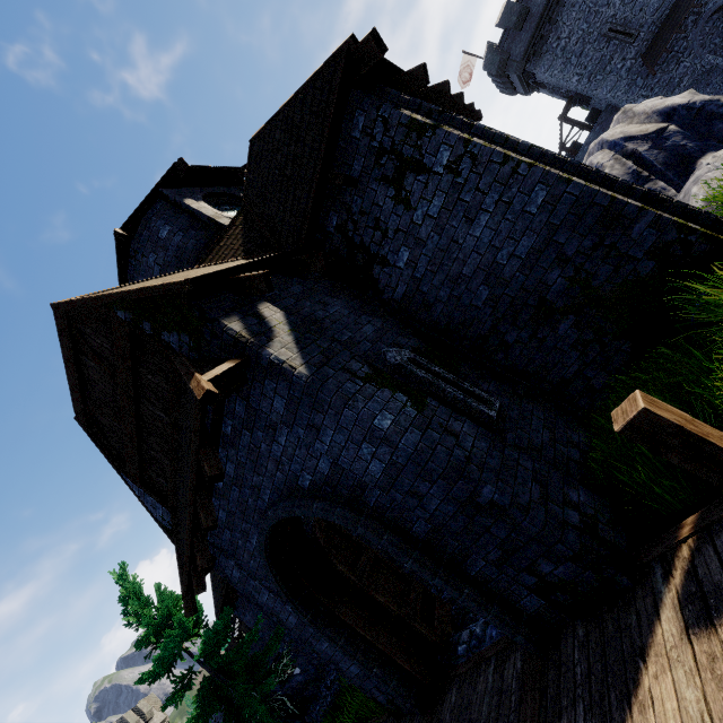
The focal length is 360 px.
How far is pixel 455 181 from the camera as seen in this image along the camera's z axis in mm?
5461

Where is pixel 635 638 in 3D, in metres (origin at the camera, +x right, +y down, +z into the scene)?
(2.41, 2.44, 3.18)

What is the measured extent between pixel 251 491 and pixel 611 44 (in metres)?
38.0

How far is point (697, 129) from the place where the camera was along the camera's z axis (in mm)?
9359

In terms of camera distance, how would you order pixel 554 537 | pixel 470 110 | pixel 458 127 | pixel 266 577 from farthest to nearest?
1. pixel 470 110
2. pixel 266 577
3. pixel 458 127
4. pixel 554 537

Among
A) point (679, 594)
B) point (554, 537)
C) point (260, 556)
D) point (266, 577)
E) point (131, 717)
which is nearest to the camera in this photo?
point (679, 594)

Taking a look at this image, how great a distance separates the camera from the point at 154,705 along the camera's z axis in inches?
1464

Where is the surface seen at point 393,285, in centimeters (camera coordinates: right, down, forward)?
(59, -139, 661)

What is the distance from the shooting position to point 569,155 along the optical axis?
35.6m

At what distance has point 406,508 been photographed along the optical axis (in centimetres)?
453

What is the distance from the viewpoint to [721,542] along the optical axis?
293 centimetres

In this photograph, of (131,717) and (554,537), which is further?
(131,717)

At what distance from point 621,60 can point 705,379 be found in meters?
34.7

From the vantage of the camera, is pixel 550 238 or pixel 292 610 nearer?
pixel 550 238

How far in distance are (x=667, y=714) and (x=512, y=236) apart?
5245 millimetres

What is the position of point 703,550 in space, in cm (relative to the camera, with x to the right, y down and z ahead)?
(287, 159, 304)

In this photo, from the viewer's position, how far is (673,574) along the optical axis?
318 centimetres

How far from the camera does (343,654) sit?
6.43 m

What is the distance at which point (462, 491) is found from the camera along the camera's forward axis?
3951 millimetres

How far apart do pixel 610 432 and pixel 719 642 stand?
3.27 m

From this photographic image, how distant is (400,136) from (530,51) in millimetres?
33014

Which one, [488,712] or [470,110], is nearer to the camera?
[488,712]

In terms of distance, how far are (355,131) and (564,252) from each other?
374 centimetres
